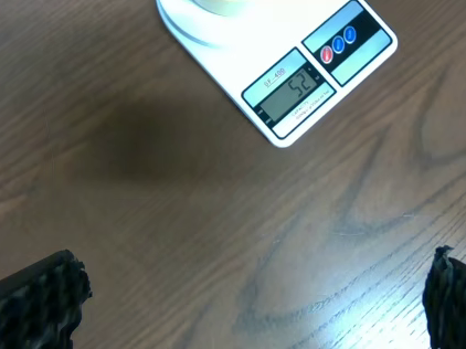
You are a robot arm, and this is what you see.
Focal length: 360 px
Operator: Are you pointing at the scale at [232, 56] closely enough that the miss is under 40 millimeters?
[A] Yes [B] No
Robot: [A] Yes
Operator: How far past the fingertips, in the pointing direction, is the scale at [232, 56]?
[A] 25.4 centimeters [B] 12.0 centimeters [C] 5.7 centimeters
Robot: [A] 25.4 centimeters
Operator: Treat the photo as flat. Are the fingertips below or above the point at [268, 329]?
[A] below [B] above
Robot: [B] above
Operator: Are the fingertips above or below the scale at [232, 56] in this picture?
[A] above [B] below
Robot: [B] below
